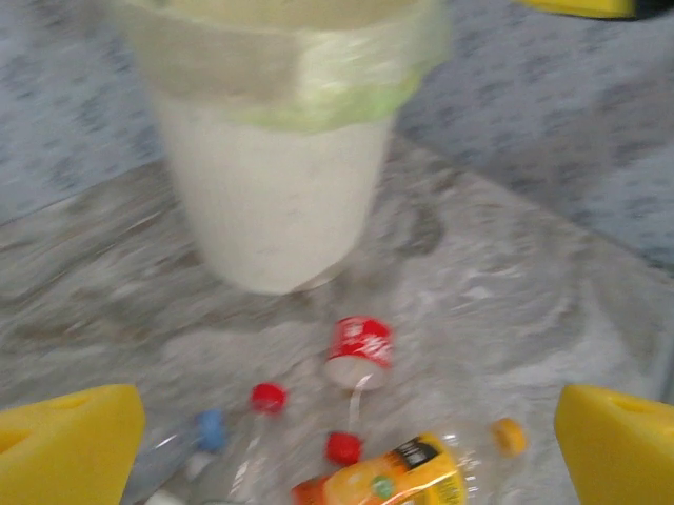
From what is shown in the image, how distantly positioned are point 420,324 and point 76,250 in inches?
16.72

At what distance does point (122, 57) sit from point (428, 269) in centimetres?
47.4

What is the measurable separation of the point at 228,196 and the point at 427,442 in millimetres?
267

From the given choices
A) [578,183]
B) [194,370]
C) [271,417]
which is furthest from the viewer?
[578,183]

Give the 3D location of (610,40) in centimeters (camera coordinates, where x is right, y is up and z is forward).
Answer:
(35.9, 28.5, 54.7)

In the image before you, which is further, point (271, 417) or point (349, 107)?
point (271, 417)

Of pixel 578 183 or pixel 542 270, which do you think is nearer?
pixel 542 270

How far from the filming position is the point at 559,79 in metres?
0.610

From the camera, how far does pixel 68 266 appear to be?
483 mm

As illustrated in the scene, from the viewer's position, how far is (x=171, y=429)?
13.06 inches

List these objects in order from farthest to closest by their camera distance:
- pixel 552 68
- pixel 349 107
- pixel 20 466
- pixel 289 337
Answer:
pixel 552 68 → pixel 289 337 → pixel 349 107 → pixel 20 466

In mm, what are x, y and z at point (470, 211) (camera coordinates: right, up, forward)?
(194, 62, 627)

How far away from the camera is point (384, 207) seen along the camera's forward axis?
61.3 cm

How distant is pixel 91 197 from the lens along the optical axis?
566 mm

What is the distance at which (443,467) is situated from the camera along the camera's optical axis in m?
0.312

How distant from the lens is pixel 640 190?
61.4 cm

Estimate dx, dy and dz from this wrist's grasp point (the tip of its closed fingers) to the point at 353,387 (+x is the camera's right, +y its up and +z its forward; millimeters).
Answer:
(10, -95, 307)

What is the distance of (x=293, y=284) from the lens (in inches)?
18.74

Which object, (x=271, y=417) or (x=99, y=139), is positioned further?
(x=99, y=139)

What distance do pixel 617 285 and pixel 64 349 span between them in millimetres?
668

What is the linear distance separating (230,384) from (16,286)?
276mm

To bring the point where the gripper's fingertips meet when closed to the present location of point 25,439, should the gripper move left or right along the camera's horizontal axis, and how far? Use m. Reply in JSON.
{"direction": "left", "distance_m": 0.053}

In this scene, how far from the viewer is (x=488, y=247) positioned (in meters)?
0.577

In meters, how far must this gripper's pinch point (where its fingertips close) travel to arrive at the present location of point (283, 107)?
0.242

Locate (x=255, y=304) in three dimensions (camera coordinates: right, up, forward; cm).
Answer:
(-9.9, -5.9, 47.4)

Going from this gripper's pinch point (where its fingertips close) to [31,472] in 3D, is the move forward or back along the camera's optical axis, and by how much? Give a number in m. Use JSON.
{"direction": "back", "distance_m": 0.030}

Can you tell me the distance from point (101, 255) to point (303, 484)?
1.208 feet
